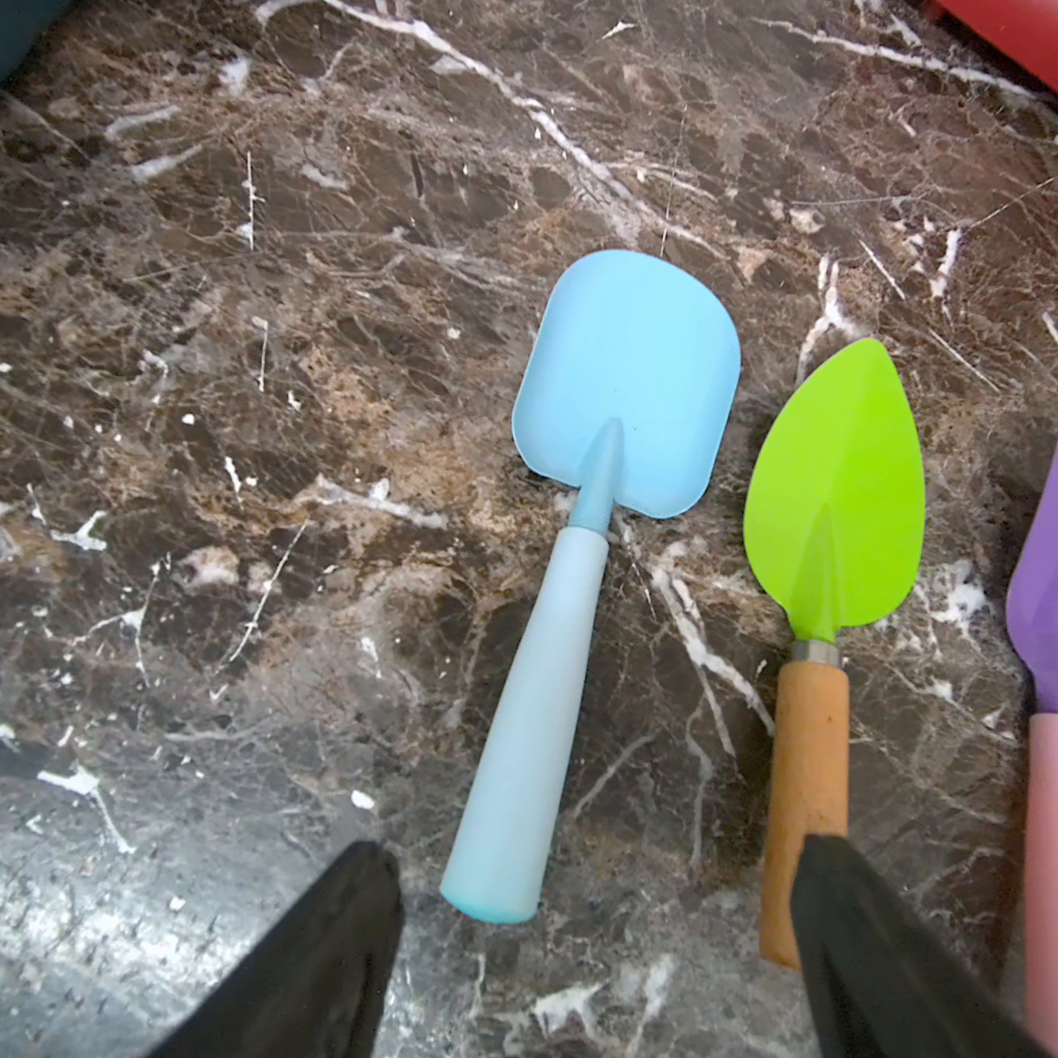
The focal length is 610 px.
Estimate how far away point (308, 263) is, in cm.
20.5
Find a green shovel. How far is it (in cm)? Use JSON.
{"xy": [837, 485], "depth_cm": 22.8}
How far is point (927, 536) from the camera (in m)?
0.243
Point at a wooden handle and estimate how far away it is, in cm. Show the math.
Position in the image: (812, 717)
Endpoints: (769, 812), (847, 818)
Size in the image = √((847 − 769)² + (818 − 812)²) = 78 px
True size ≈ 2.2 cm
Depth = focal length × true size / size in the image = 610 × 2.2 / 78 = 17.2 cm
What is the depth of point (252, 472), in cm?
18.7
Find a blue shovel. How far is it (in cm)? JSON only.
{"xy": [627, 390], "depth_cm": 21.1}
